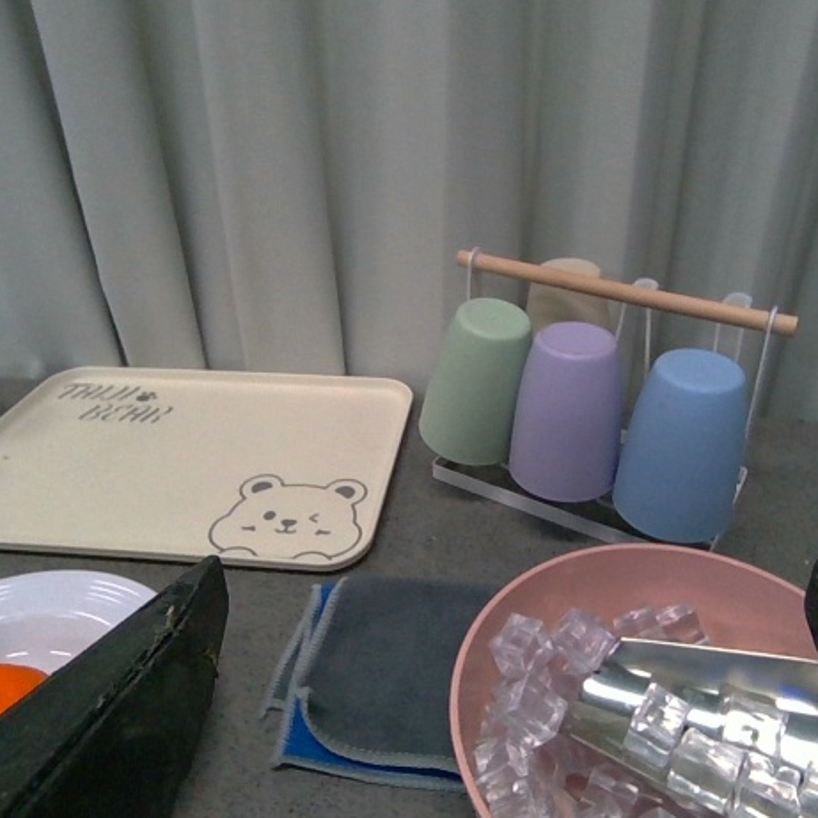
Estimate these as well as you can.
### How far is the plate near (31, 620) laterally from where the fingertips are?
26.4 centimeters to the left

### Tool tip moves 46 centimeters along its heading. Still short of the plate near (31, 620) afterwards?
Nope

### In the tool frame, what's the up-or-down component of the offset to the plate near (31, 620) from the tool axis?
25.6 centimeters down

